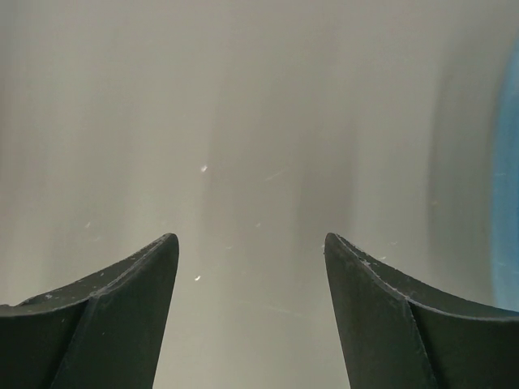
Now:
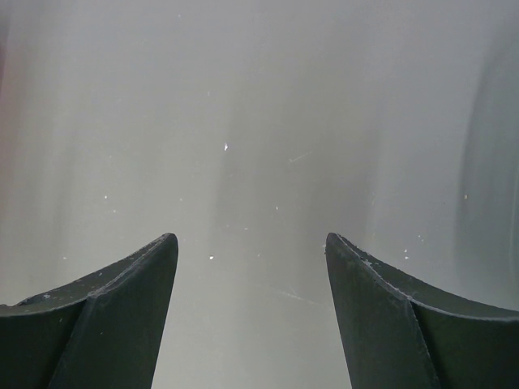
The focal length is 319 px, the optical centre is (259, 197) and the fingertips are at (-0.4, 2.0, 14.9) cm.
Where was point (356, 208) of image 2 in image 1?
[339, 214]
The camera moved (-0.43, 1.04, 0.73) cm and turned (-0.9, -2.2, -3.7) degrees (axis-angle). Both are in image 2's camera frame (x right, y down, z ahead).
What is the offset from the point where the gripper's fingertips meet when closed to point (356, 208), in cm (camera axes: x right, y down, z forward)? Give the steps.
Match in image 1: (339, 214)
Lens distortion: small
With the camera's turn undone = (339, 214) rotated by (0.9, 2.2, 3.7) degrees = (351, 215)
Shift in y = 215 − 208 = 7 px, too small to triangulate
Depth by eye ≈ 25.8 cm
Right of the camera = (x − centre x) × depth ÷ focal length = (356 − 259) × 25.8 ÷ 319 = 7.8 cm
Down from the camera = (y − centre y) × depth ÷ focal length = (208 − 197) × 25.8 ÷ 319 = 0.9 cm
From the fingertips = (right, down, depth) − fingertips = (7.8, 0.9, 25.8) − (-0.4, 2.0, 14.9) = (8.2, -1.1, 10.9) cm
Would the fingertips close on that exact spot? no
